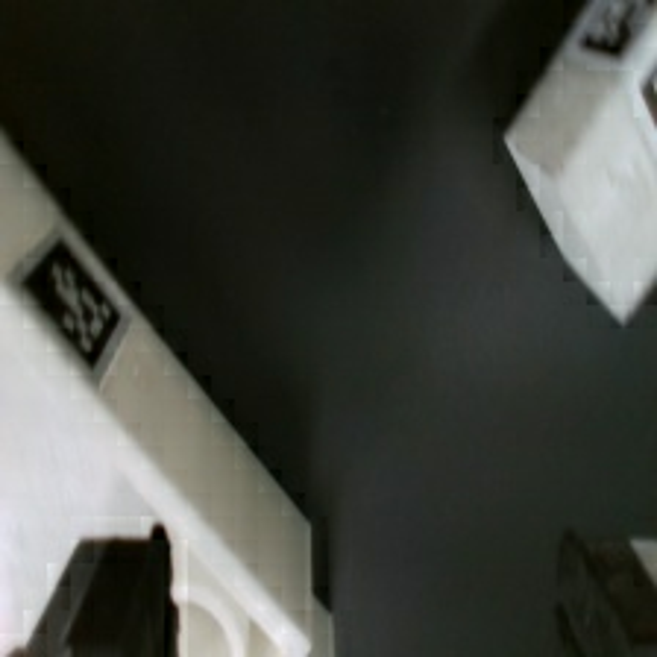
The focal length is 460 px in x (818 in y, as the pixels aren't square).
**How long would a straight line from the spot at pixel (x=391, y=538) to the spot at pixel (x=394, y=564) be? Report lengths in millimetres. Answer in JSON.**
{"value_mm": 7}

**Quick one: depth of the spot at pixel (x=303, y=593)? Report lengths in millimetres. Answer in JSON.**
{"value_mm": 145}

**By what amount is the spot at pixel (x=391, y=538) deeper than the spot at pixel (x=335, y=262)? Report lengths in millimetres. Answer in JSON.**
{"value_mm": 24}

